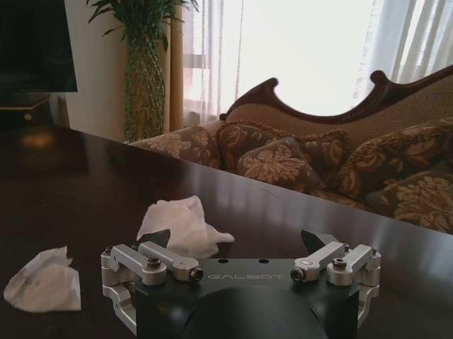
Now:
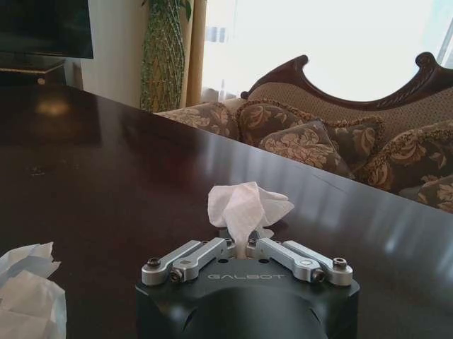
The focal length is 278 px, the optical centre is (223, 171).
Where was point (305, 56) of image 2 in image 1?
[275, 79]
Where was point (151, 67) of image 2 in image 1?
[134, 97]
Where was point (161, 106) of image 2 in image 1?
[145, 132]
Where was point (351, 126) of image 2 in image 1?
[320, 139]
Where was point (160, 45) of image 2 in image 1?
[140, 76]
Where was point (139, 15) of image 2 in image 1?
[119, 48]
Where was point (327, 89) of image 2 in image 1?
[300, 106]
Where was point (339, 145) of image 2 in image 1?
[311, 158]
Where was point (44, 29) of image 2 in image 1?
[29, 68]
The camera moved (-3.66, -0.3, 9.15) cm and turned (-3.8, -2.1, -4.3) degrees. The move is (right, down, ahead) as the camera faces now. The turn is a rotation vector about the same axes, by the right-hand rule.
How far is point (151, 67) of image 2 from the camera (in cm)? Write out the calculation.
In image 1: (134, 97)
Lens distortion: small
Corrected for the turn = (134, 97) rotated by (3.8, 2.1, 4.3) degrees = (150, 72)
Shift in y = 72 − 67 = 5 px, too small to triangulate
Depth by eye ≈ 188.8 cm
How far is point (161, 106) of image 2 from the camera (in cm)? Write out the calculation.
In image 1: (145, 132)
Lens distortion: small
Corrected for the turn = (145, 132) rotated by (3.8, 2.1, 4.3) degrees = (159, 108)
Shift in x = 159 − 161 = -2 px, too small to triangulate
Depth by eye ≈ 200.9 cm
